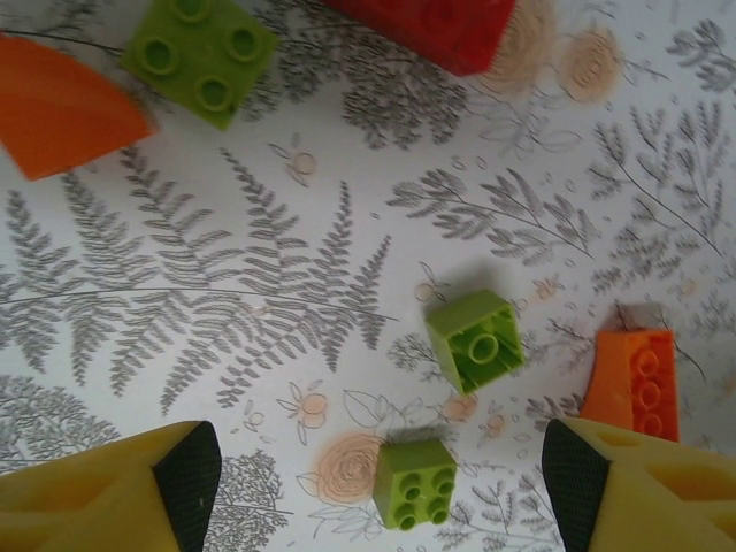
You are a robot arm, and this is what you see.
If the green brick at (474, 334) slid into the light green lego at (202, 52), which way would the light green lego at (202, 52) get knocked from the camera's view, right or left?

Left

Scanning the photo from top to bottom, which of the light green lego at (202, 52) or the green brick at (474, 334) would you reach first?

The light green lego

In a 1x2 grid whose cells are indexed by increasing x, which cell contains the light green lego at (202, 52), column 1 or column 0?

Column 0

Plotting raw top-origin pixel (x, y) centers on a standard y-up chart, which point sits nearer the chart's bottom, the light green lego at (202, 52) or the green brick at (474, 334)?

The light green lego

